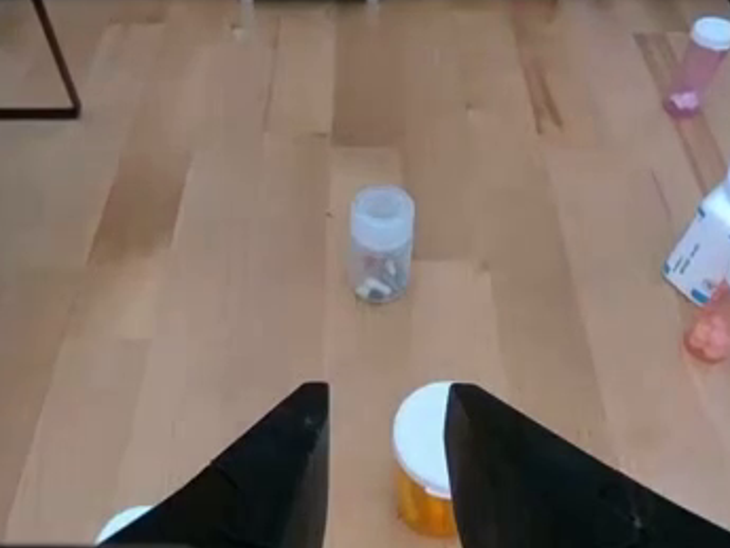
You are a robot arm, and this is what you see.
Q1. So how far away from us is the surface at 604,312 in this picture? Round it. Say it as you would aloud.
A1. thirty-nine centimetres

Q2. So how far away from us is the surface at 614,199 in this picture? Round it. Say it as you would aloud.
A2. forty-four centimetres

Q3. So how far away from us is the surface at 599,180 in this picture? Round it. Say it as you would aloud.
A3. forty-six centimetres

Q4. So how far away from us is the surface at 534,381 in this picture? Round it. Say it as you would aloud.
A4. thirty-six centimetres

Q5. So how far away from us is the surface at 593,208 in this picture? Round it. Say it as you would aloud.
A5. forty-four centimetres

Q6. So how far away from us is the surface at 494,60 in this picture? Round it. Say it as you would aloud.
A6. fifty-four centimetres

